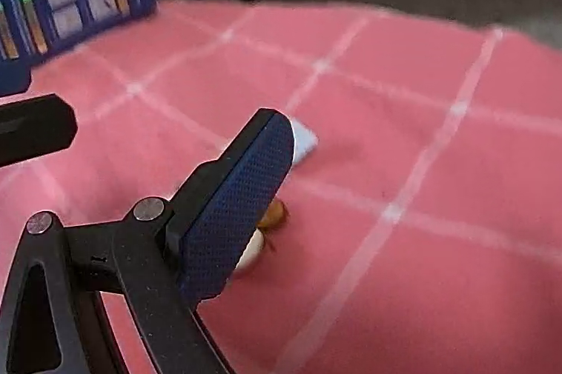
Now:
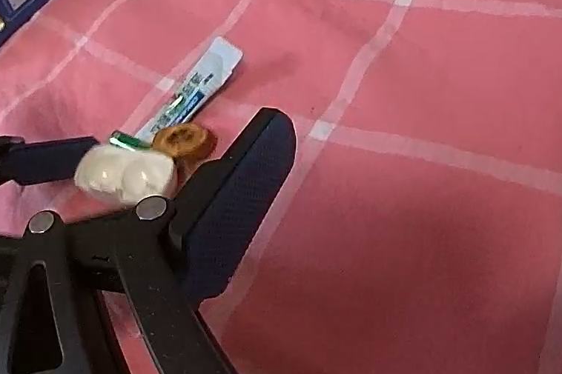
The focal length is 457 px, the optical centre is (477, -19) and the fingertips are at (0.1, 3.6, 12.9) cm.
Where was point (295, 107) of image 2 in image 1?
[363, 189]
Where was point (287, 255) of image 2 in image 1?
[360, 313]
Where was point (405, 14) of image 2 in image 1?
[461, 121]
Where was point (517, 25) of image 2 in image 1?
[559, 141]
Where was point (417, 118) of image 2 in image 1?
[474, 210]
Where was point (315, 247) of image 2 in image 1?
[386, 308]
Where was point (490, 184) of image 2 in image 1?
[537, 267]
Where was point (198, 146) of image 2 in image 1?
[277, 219]
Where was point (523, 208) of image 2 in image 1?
out of view
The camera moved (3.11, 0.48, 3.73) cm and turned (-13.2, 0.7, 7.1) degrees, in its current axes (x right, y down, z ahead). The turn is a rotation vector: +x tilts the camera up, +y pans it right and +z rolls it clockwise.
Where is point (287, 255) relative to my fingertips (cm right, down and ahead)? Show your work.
Match in image 1: (360, 313)
Lens distortion: too large to triangulate
Estimated depth ~ 12.3 cm
Right of the camera ~ -6.4 cm
Down from the camera ~ 9.2 cm
From the fingertips = (right, down, depth) - fingertips = (-6.4, 9.2, 12.3) - (0.1, 3.6, 12.9) = (-6.5, 5.6, -0.6) cm
Would the fingertips close on that exact spot? no
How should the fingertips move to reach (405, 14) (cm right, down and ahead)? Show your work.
Match in image 1: (461, 121)
Lens distortion: small
Corrected for the turn = (461, 121) rotated by (13.2, -0.7, -7.1) degrees = (467, 13)
Disparity in x = 467 - 405 = 62 px
Pixels from centre = 467 - 477 = -10 px
Depth = (focal length * move right - pixels from centre * move ahead) / disparity = (457 * 3.11 - (-10) * 3.73) / 62 = (1421.27 - (-37.3)) / 62 = 1458.57 / 62 = 23.5 cm
Right of the camera = (x - centre x) * depth / focal length = (405 - 477) * 23.5 / 457 = -3.7 cm
Down from the camera = (y - centre y) * depth / focal length = (14 - (-19)) * 23.5 / 457 = 1.7 cm
From the fingertips = (right, down, depth) - fingertips = (-3.7, 1.7, 23.5) - (0.1, 3.6, 12.9) = (-3.8, -1.9, 10.6) cm
Would the fingertips close on that exact spot? no
